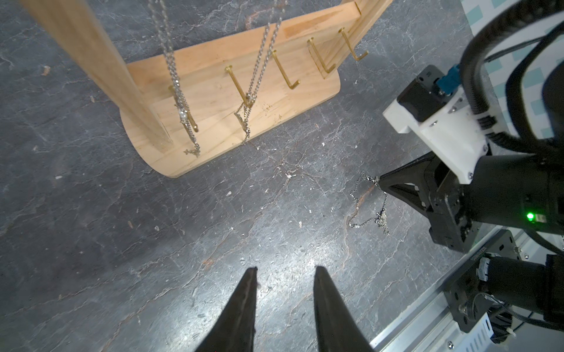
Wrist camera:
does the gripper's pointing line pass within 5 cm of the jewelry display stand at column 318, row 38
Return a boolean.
false
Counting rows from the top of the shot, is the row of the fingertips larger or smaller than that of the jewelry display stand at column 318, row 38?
larger
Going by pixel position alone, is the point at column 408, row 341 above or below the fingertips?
below
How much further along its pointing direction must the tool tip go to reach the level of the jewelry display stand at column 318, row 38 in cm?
14.9 cm
